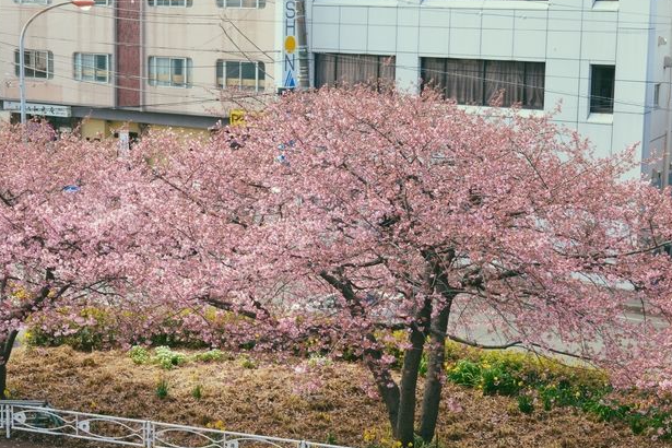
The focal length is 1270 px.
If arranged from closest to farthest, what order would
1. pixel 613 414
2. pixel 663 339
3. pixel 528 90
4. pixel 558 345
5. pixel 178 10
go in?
pixel 663 339 → pixel 613 414 → pixel 558 345 → pixel 528 90 → pixel 178 10

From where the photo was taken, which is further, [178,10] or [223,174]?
[178,10]

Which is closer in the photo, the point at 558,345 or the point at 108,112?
the point at 558,345

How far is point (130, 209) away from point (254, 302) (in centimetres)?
283

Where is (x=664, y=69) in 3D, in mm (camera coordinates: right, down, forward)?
(10065, -4737, 39809)

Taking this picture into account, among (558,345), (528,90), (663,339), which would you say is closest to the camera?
(663,339)

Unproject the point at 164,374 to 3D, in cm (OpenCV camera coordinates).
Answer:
(-331, 290, 2443)

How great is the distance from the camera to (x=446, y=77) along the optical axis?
39879 mm

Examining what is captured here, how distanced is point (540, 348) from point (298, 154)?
498 cm

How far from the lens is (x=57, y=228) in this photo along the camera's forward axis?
2022 cm

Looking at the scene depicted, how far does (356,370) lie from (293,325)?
637 centimetres

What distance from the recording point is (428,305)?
62.4 ft

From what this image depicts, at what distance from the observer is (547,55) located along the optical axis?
1499 inches

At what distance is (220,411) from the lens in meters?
22.0

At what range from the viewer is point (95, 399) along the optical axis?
2286 cm

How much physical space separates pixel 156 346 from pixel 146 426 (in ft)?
21.1

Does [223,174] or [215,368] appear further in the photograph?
[215,368]

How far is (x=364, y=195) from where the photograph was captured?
1831cm

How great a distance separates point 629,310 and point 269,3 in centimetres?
2452

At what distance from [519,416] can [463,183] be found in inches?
212

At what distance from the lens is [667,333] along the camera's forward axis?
18433mm

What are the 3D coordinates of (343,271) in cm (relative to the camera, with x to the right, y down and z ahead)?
(11, 71, 1897)

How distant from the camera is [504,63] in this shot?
38885 mm
